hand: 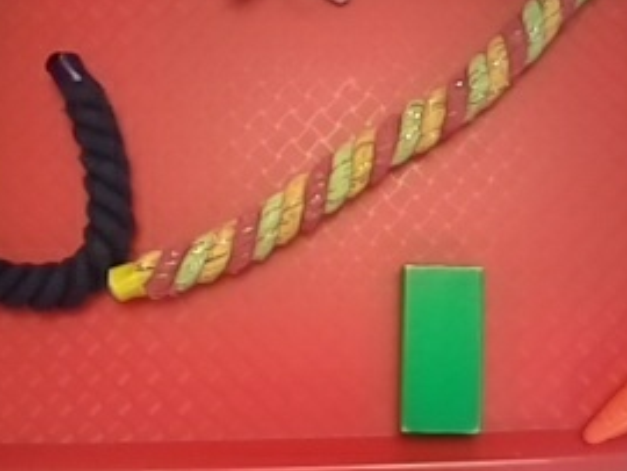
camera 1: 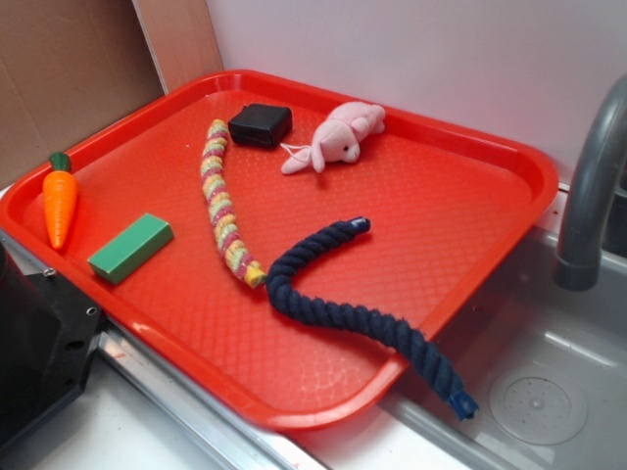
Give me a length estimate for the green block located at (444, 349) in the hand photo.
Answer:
62 mm
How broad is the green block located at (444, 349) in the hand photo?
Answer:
30 mm
